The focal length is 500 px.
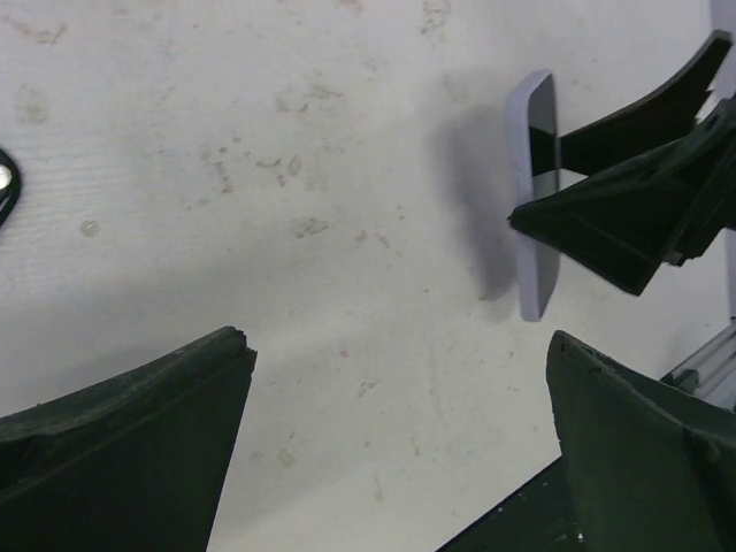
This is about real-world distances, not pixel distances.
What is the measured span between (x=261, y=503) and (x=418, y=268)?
16.0 cm

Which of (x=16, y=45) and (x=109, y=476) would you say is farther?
(x=16, y=45)

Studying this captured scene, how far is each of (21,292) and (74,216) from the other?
3.5 cm

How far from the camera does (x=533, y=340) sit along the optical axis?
1.274 feet

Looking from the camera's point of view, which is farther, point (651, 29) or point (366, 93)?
point (651, 29)

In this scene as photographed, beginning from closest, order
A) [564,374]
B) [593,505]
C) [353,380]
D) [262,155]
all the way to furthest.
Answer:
[593,505]
[564,374]
[262,155]
[353,380]

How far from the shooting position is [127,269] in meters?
0.22

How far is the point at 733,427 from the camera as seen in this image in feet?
0.24

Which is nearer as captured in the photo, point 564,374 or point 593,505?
point 593,505

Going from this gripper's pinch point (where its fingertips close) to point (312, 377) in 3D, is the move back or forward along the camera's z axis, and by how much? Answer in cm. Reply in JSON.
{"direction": "forward", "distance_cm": 12.5}

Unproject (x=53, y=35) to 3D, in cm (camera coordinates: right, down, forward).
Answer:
(-12.4, -9.5, 20.7)

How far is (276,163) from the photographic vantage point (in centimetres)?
26.2

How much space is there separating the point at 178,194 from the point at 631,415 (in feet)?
0.69

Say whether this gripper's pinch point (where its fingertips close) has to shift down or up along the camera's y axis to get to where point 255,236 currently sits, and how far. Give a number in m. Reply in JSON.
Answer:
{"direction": "up", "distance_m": 0.039}

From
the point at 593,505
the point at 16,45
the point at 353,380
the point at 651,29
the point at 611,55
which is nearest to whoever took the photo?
the point at 593,505

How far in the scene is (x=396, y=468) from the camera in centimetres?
30.8

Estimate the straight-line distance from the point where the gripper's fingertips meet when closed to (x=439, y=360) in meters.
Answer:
0.19

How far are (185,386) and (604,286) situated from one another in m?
0.43

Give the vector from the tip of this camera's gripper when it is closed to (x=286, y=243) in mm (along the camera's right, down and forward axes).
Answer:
(-50, -36, 116)

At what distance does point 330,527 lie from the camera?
0.921 feet

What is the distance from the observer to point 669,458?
0.07 meters

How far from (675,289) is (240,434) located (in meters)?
0.52

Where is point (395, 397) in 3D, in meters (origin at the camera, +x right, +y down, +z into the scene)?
(0.017, 0.075, 0.307)

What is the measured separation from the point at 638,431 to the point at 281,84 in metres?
0.24

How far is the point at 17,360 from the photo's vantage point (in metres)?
0.20

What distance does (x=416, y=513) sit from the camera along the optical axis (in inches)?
12.51

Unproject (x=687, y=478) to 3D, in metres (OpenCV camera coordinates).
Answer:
(0.045, 0.029, 0.066)
